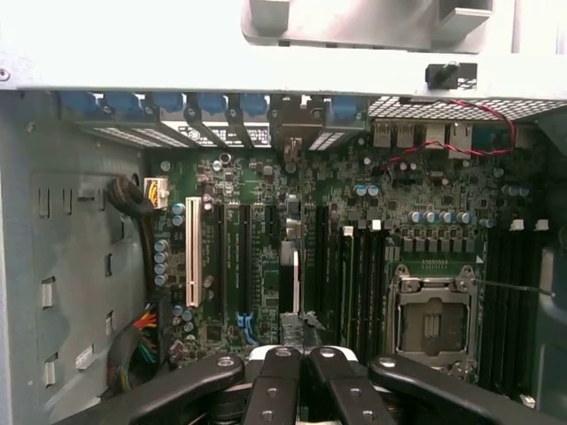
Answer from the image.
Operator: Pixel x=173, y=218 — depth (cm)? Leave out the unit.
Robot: 27.4
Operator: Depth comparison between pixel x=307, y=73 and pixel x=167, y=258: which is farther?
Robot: pixel x=167, y=258
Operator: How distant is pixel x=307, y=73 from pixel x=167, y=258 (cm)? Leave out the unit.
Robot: 20.4
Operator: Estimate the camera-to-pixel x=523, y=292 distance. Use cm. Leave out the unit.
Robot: 29.1
